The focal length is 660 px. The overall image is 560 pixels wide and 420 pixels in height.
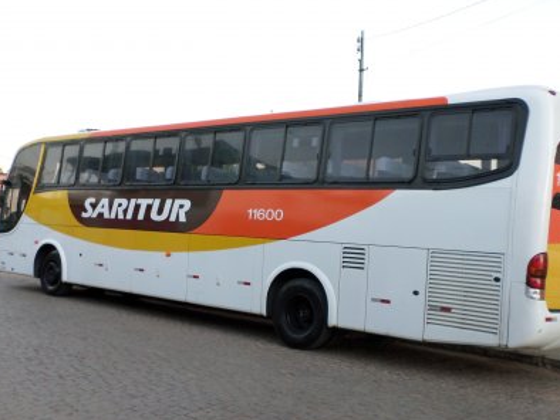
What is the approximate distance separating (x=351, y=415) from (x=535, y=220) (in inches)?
118

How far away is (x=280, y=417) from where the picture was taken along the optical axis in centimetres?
570

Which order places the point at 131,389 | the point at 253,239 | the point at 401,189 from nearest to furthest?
the point at 131,389, the point at 401,189, the point at 253,239

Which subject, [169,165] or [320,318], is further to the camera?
[169,165]

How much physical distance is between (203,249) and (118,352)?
9.34ft

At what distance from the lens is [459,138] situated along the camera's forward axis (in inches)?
310

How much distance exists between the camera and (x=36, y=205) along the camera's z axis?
14.2 meters

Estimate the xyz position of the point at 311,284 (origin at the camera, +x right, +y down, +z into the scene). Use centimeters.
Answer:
(44, 104, 918)

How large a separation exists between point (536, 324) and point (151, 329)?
5641 millimetres

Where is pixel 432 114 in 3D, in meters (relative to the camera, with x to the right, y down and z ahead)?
(1.85, -1.16, 8.16)

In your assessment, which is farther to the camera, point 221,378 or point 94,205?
point 94,205

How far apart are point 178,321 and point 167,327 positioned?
786mm

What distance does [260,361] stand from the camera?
26.9 ft

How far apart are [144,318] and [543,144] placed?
7160mm

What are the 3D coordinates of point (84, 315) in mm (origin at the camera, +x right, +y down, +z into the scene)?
(-3341, 1810, 11175)

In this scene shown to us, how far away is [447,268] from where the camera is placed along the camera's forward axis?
7.86 m

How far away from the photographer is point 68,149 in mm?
13551

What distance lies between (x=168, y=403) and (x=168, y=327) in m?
4.74

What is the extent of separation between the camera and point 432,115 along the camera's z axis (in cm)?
815

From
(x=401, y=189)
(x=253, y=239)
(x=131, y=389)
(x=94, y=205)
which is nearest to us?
(x=131, y=389)

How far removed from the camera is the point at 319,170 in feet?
30.1

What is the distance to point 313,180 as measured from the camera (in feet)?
30.3
